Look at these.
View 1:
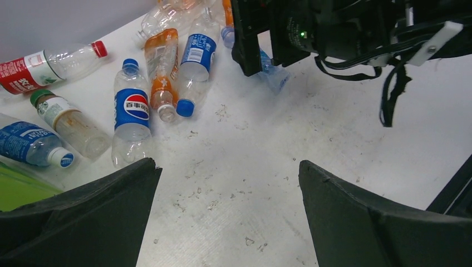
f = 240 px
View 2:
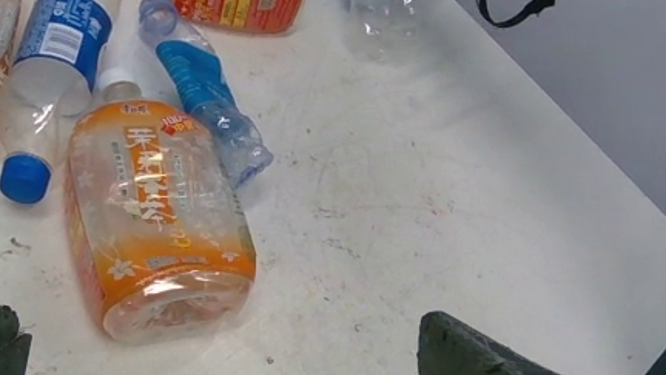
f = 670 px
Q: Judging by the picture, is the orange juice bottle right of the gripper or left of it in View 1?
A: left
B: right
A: A
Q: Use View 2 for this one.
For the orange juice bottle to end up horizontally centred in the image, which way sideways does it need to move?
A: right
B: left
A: A
